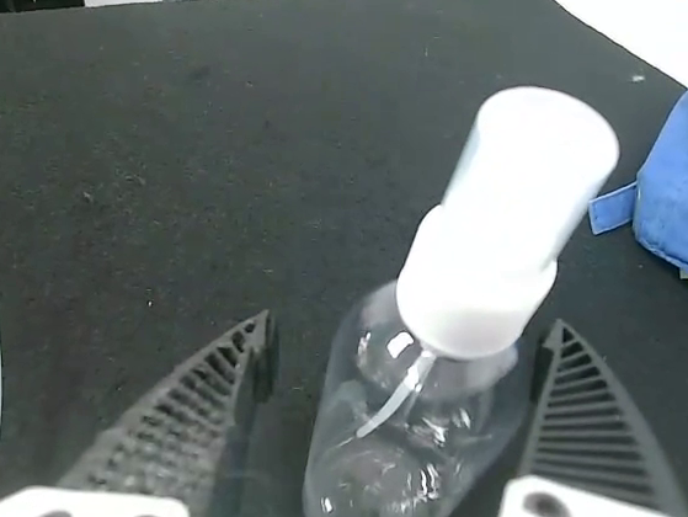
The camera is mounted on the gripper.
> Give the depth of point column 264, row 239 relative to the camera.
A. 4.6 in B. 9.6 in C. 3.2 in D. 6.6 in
B.
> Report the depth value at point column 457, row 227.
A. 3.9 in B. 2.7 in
A.
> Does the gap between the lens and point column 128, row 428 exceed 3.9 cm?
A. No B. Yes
B.
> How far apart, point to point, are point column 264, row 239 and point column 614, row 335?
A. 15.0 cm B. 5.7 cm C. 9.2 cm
A.
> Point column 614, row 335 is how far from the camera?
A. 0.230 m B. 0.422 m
A.
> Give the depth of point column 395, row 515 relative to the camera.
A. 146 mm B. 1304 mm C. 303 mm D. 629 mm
A.
